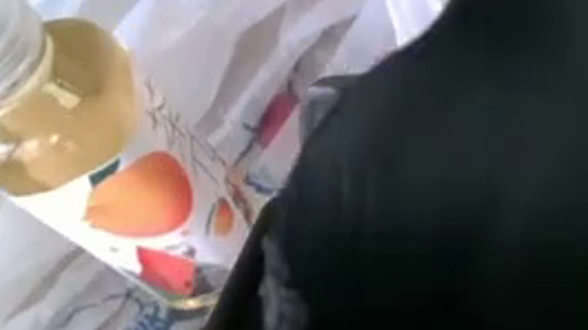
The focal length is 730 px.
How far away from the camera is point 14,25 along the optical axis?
0.24 meters

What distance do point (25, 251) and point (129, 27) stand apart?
0.435 ft

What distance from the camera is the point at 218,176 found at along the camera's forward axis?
32.7cm

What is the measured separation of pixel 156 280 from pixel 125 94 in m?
0.10

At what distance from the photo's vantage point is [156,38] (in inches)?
15.86

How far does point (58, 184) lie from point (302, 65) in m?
0.19

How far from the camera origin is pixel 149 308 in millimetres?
375

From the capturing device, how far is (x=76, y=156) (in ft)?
0.85

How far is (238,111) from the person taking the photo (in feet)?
1.36

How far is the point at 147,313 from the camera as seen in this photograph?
37.5 centimetres

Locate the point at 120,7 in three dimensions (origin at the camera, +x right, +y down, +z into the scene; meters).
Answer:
(-0.087, -0.079, 0.389)

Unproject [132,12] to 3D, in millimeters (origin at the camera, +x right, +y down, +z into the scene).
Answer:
(-82, -78, 393)

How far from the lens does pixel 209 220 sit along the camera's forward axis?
31.4cm

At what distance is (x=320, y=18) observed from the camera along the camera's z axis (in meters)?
0.42

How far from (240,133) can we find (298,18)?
7.6 centimetres

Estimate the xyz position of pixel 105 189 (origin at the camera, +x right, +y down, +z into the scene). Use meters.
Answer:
(-0.068, 0.009, 0.271)
